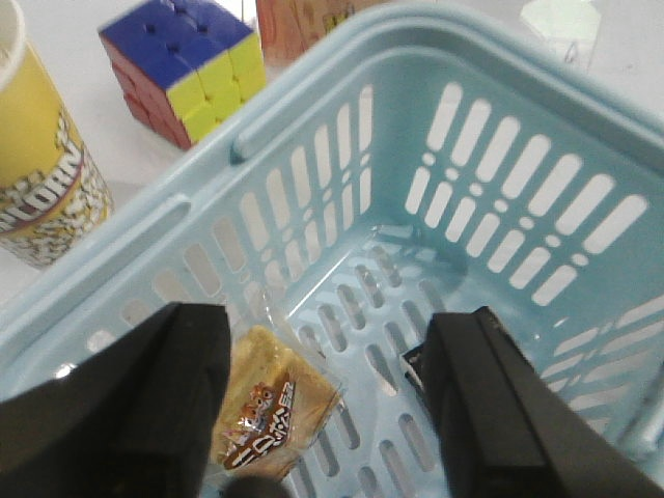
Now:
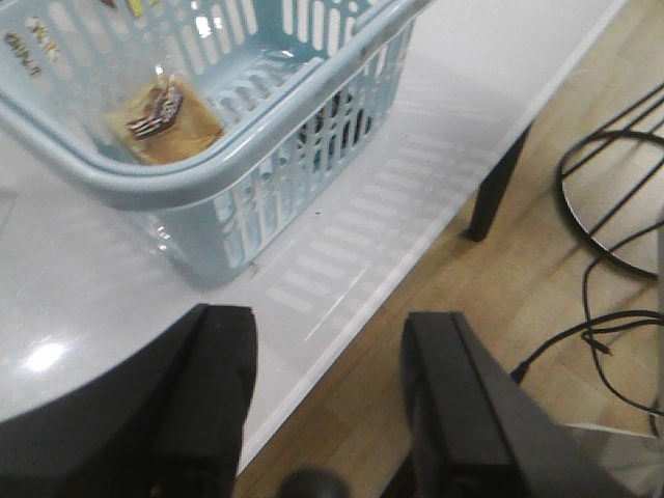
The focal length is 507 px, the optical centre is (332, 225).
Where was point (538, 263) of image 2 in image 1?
hidden
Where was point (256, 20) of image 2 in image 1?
[371, 194]
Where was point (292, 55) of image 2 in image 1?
[409, 235]
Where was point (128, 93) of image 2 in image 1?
hidden
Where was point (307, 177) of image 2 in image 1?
out of view
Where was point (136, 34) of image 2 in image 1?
[229, 280]
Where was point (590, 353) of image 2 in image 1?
out of view
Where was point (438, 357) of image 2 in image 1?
on the gripper
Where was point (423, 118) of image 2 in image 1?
hidden
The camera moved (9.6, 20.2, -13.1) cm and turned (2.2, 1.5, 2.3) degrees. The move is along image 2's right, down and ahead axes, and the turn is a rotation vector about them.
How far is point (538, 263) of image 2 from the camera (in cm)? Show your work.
In image 1: hidden, so can't triangulate
Estimated depth ≈ 131.8 cm
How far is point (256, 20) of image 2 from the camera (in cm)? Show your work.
In image 1: (371, 194)
Lens distortion: small
Corrected for the turn = (371, 194) rotated by (-2.2, -1.5, -2.3) degrees = (357, 212)
Disparity in y = 212 − 20 = 192 px
Pixels from centre = 212 − 225 = -13 px
Depth = (focal length × move down − pixels from centre × move ahead) / disparity = (507 × 20.2 − (-13) × (-13.1)) / 192 = (10241.4 − 170.3) / 192 = 10071.1 / 192 = 52.5 cm
